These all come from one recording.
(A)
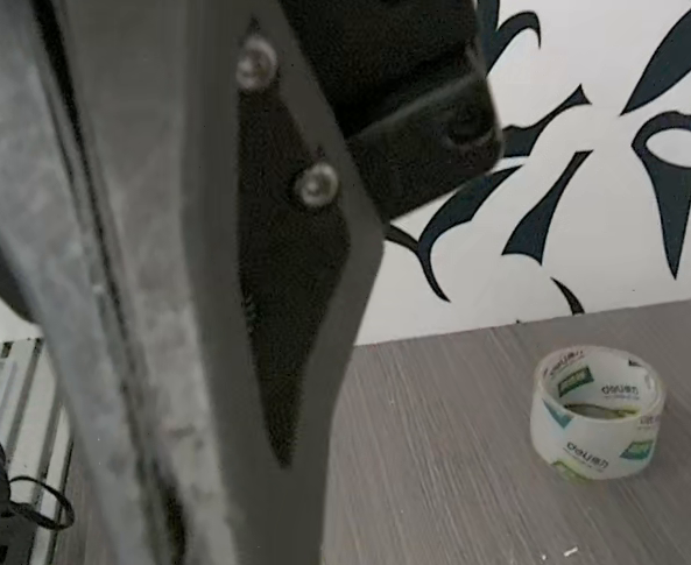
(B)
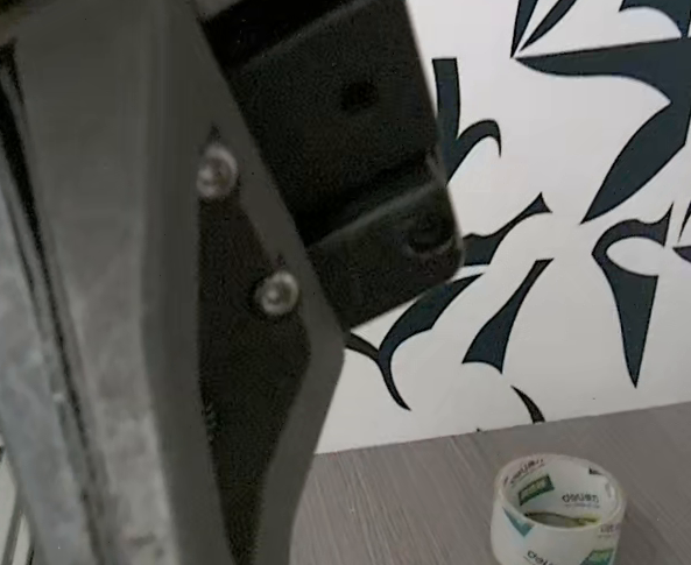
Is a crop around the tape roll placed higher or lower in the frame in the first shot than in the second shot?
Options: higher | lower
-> higher
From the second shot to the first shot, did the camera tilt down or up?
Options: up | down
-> down
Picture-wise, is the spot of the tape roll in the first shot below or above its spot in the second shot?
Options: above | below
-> above
